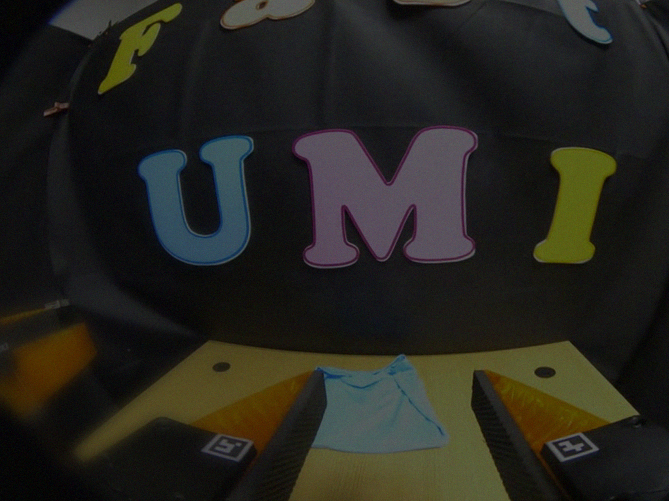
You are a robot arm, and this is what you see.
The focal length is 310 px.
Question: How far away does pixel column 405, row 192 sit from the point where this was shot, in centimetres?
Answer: 54.8 cm

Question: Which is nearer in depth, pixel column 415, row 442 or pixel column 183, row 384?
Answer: Pixel column 415, row 442

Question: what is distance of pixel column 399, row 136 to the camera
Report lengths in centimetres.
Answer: 52.1 cm

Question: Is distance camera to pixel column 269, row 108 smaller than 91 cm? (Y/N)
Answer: Y

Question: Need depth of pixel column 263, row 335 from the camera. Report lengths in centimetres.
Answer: 81.0 cm

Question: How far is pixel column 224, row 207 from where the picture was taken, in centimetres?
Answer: 62.4 cm

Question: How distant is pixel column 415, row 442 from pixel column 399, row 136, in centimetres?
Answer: 64.3 cm

